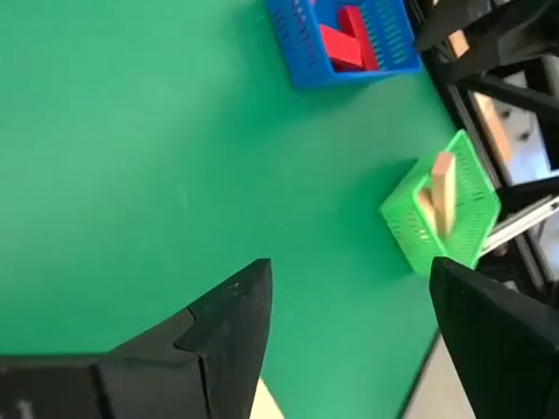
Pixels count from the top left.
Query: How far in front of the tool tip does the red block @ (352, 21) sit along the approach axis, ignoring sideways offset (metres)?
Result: 0.335 m in the pointing direction.
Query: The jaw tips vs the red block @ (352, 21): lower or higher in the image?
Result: In the image, the jaw tips appear lower than the red block @ (352, 21).
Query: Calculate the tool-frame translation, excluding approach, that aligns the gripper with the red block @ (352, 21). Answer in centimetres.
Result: You'd move 2.7 cm right and 10.9 cm up.
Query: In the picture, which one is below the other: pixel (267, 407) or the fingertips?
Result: Pixel (267, 407) appears below the fingertips in the picture.
